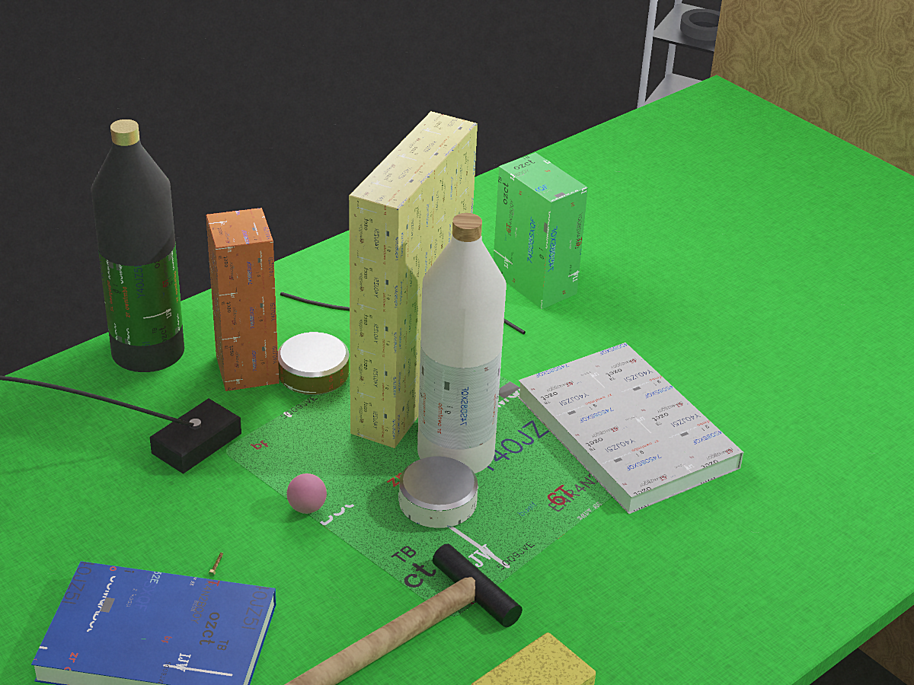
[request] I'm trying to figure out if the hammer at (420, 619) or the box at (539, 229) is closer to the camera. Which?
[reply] hammer
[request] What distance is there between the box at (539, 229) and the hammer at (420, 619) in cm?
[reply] 59
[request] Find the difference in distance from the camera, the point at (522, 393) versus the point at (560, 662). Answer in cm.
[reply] 35
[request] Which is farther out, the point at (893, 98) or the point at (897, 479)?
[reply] point at (893, 98)
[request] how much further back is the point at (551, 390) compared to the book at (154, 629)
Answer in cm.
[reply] 31
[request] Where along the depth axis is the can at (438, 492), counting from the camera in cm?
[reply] 167
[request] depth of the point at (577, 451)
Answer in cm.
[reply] 177
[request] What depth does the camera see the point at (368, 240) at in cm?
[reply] 162
